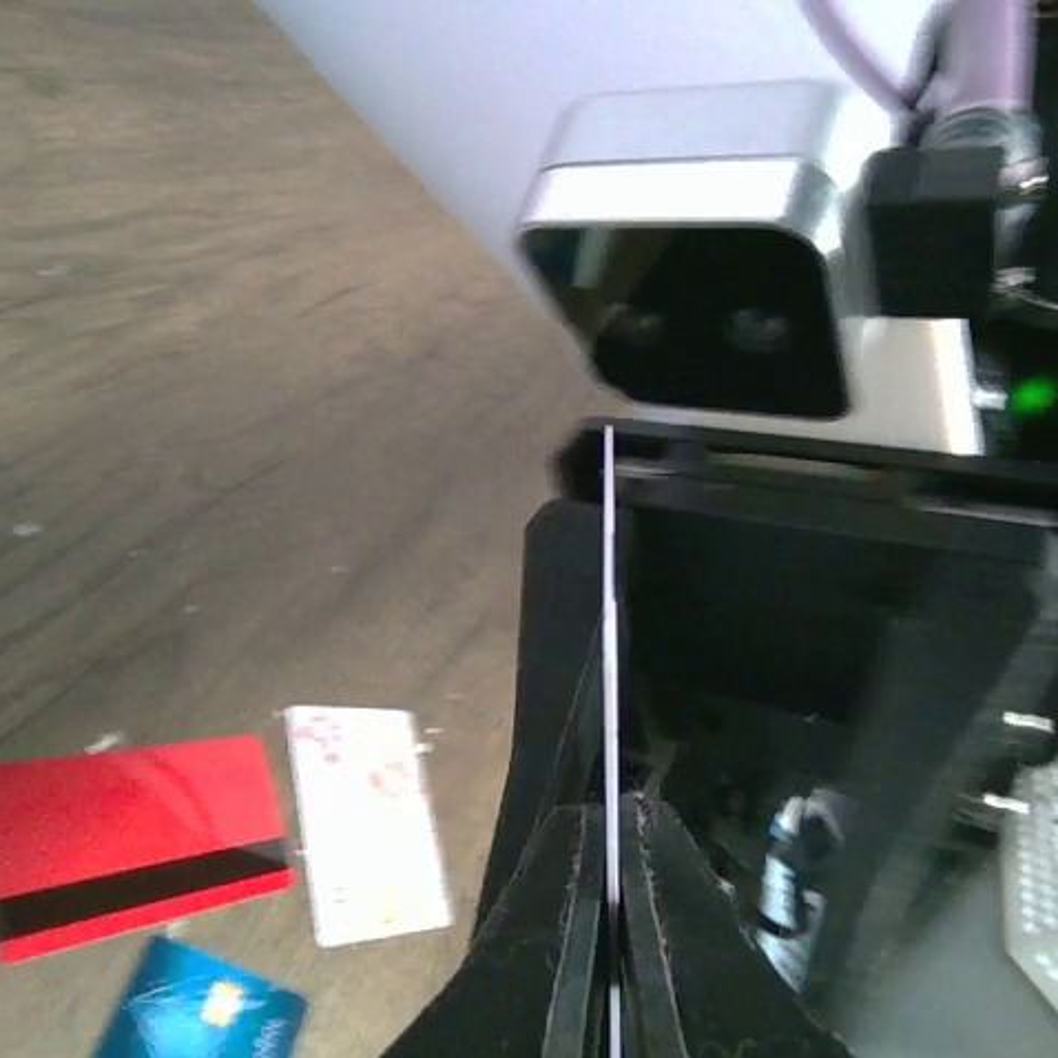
Input: Let me check the distance from the blue card at 191,1008 to the thin white card at 372,862. (in cm)
Output: 7.7 cm
Input: Could you estimate how far the blue card at 191,1008 is from the camera? (in cm)
Output: 24.4 cm
Input: how long is the thin white card at 372,862
(in cm)
Output: 8.5 cm
Input: Estimate depth: the thin white card at 372,862. (in cm)
Output: 31.1 cm
